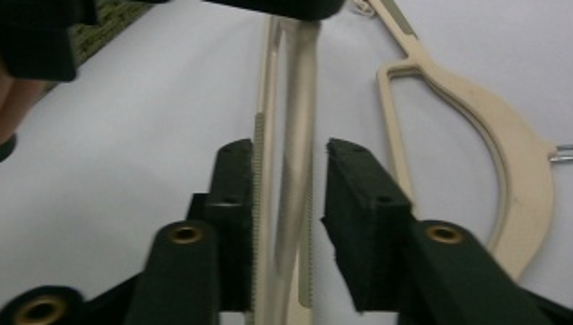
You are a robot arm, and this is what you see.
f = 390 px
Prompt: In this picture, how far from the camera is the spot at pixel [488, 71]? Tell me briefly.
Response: About 24.6cm.

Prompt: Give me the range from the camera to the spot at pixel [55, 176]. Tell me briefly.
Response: Maybe 26.6cm.

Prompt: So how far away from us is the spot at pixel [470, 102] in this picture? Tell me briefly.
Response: I'd say 23.3cm.

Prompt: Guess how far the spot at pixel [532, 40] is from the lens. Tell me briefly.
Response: 25.3cm, roughly.

